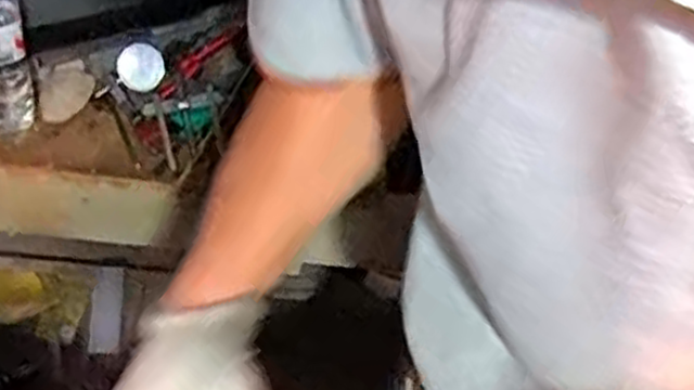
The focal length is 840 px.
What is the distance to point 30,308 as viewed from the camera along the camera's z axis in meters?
1.622

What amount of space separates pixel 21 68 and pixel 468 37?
2.540 feet

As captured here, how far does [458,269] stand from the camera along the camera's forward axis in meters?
0.486

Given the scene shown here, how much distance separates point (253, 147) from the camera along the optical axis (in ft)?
1.551

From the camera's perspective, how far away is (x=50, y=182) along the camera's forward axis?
985mm

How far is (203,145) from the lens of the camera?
3.268ft

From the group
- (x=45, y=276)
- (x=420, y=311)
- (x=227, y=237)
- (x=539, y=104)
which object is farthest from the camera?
(x=45, y=276)

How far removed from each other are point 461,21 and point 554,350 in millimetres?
147

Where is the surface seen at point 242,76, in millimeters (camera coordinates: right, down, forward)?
(-134, -150, 1073)

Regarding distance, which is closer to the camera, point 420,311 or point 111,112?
point 420,311

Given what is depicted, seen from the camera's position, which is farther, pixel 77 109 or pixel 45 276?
pixel 45 276

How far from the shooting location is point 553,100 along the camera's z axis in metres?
0.288

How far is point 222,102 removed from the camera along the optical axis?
3.340 feet

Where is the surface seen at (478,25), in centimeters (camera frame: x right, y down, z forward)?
(4.3, -5.7, 30.0)

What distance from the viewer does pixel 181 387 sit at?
402 millimetres

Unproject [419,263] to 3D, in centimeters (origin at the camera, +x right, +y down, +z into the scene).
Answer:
(4.1, 4.1, 50.2)

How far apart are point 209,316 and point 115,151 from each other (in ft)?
2.038

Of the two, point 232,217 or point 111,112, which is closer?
point 232,217

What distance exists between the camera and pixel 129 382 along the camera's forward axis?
0.425m

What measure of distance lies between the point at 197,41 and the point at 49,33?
7.39 inches

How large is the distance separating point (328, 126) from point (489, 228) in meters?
0.160

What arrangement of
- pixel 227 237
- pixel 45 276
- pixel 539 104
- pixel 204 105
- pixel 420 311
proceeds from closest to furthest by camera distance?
pixel 539 104
pixel 227 237
pixel 420 311
pixel 204 105
pixel 45 276

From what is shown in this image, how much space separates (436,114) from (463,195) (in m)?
0.034
